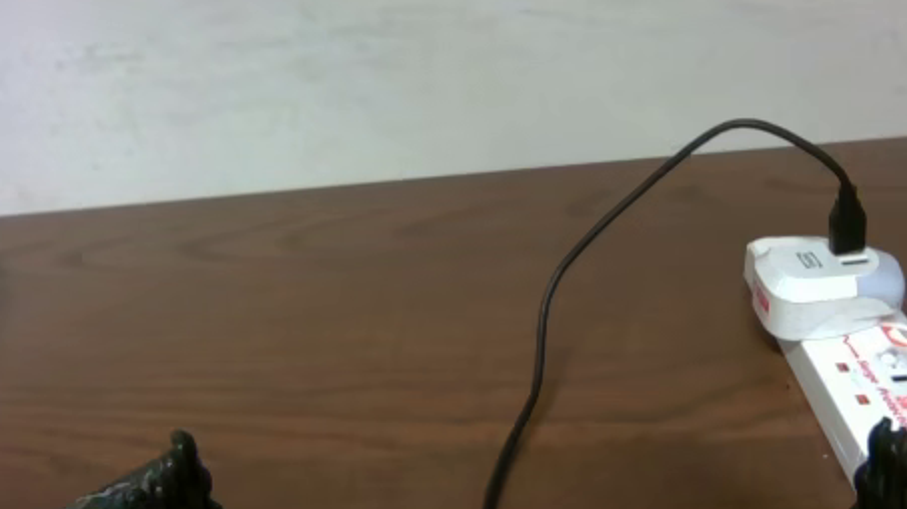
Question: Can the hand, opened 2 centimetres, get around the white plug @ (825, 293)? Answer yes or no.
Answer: no

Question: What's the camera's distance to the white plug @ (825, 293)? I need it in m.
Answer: 0.317

